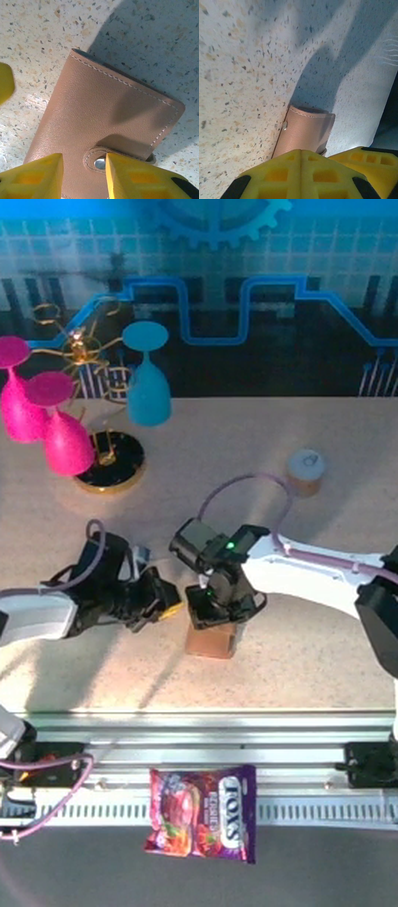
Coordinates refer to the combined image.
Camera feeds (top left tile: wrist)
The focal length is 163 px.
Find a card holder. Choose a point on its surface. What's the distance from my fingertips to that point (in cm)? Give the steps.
Where the fingertips would meet: at (84, 161), depth ≈ 9.3 cm
Card holder: at (106, 112), depth ≈ 9.2 cm
Ahead = object depth - fingertip depth = 9.2 - 9.3 = -0.1 cm
Right of the fingertips ≈ 1.3 cm
Down from the fingertips ≈ -2.8 cm
Total distance = sqrt(ahead^2 + right^2 + down^2) = sqrt((-0.1)^2 + 1.3^2 + (-2.8)^2) = 3.1 cm
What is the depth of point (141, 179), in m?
0.071
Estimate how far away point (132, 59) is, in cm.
10.0
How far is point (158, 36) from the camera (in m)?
0.093
